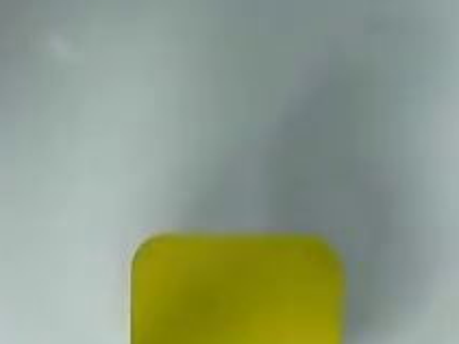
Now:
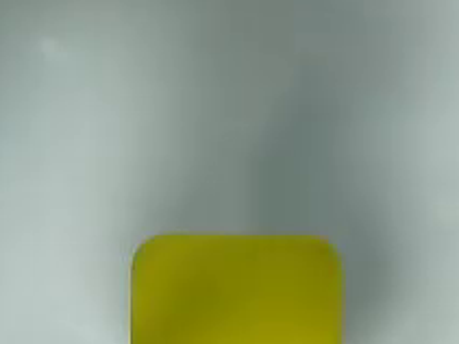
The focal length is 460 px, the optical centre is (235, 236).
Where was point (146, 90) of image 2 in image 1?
[130, 84]
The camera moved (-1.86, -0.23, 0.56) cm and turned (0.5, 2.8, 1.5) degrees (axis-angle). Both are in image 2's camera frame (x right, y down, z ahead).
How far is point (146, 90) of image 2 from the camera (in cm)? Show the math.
Match in image 1: (130, 84)
Lens distortion: too large to triangulate
Depth ≈ 17.1 cm
